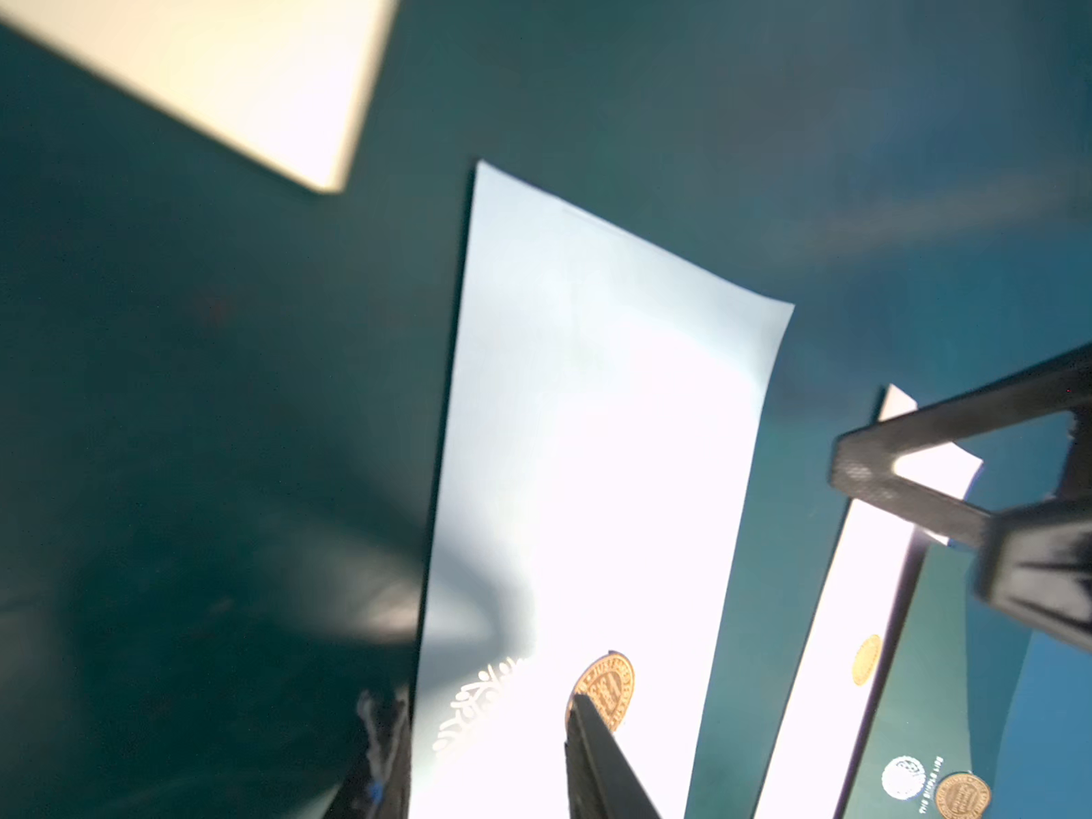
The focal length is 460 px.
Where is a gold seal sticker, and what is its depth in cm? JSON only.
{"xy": [869, 652], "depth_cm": 22.5}
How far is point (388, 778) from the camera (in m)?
0.073
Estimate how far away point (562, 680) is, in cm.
11.8
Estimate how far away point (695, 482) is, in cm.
13.2
